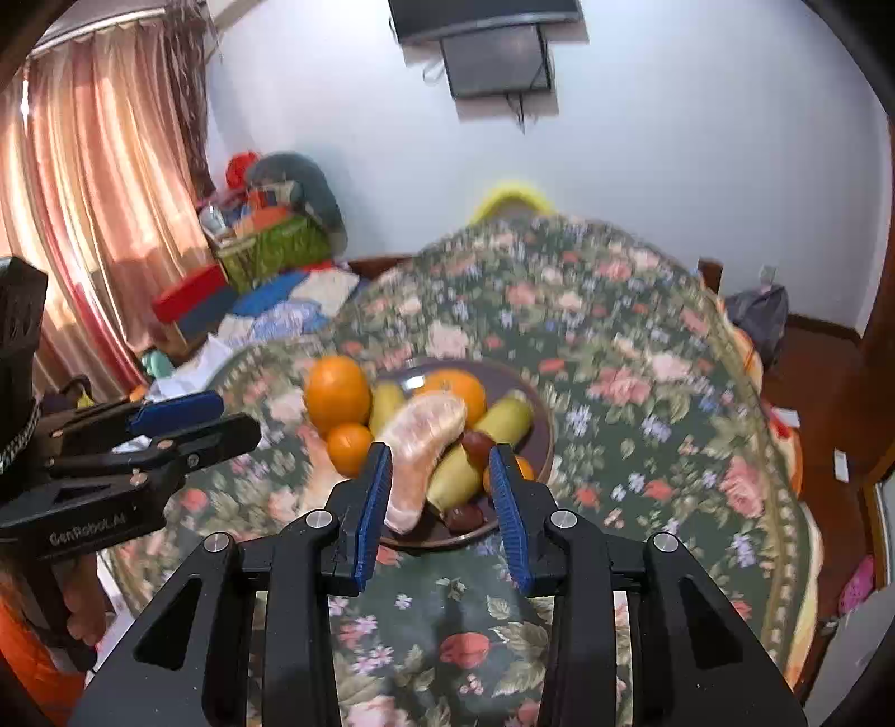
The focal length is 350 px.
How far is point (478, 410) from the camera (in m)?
0.27
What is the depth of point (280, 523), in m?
0.24
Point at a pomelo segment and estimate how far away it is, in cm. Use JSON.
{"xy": [425, 442], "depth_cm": 22.9}
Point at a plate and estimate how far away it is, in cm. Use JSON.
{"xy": [540, 408], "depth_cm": 28.0}
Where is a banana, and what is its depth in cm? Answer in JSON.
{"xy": [456, 476], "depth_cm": 22.4}
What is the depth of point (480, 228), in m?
0.67
